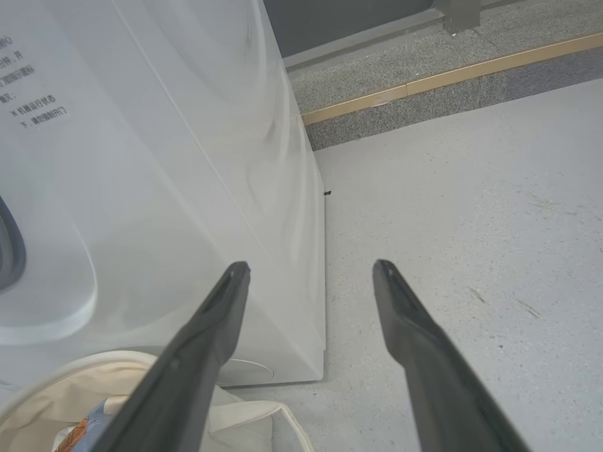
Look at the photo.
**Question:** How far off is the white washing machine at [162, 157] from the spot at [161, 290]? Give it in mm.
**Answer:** approximately 141 millimetres

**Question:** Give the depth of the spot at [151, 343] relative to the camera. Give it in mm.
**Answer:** approximately 367 millimetres

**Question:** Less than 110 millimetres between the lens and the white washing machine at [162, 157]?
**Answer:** no

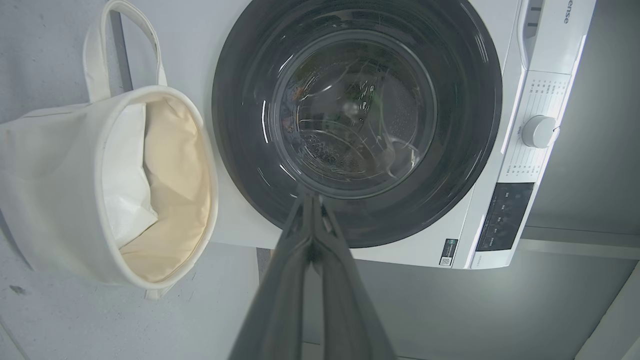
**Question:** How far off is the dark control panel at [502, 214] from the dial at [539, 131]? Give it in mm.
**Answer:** approximately 156 millimetres

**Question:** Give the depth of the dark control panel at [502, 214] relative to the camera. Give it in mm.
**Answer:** approximately 440 millimetres

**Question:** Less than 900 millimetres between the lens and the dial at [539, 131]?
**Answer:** yes

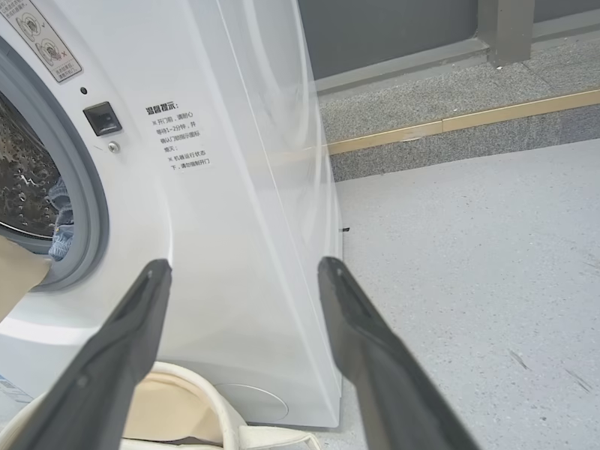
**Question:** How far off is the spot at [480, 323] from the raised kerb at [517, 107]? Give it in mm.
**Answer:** approximately 571 millimetres

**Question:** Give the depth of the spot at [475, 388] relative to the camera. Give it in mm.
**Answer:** approximately 573 millimetres

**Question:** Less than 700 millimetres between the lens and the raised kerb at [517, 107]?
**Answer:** no

